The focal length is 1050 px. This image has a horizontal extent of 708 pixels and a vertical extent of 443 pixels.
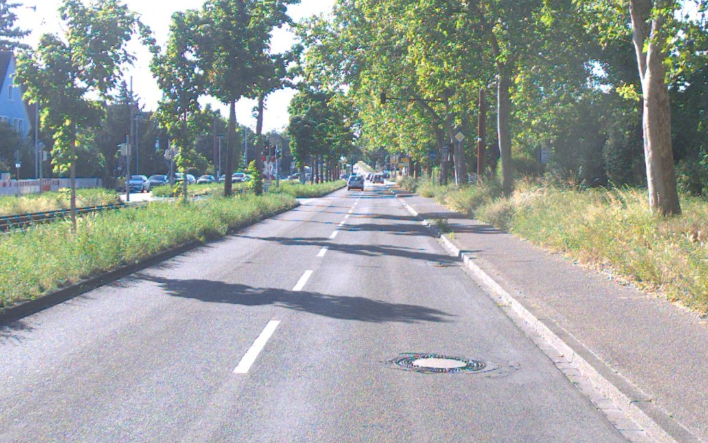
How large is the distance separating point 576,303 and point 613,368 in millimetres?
3959

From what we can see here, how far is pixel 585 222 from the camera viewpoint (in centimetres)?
1740

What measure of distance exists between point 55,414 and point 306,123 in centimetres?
7173

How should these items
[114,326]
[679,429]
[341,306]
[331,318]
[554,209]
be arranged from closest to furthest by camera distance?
[679,429] → [114,326] → [331,318] → [341,306] → [554,209]

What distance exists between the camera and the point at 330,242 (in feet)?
79.5

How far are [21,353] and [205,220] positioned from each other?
51.8 ft

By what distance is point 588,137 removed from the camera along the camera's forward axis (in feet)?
154

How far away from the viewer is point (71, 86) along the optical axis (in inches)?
700

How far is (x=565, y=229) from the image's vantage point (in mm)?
17298

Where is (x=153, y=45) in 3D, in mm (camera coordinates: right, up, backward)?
(-5409, 4533, -28438)

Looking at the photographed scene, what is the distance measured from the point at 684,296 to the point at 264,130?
124 feet

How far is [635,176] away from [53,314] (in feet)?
109

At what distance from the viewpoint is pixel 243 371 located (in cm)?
818

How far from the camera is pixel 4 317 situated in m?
10.9

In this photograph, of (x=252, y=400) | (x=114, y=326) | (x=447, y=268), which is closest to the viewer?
(x=252, y=400)

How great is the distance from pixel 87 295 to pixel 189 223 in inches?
382

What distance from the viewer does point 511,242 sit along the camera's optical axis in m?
22.7

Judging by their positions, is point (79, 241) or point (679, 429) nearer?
point (679, 429)

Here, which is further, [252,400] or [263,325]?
[263,325]

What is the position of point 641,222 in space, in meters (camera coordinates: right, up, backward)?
(4.40, -0.02, -15.85)

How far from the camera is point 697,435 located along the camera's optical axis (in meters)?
6.02

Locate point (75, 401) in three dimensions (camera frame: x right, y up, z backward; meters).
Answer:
(-1.85, -1.14, -7.13)

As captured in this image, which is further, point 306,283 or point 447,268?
point 447,268
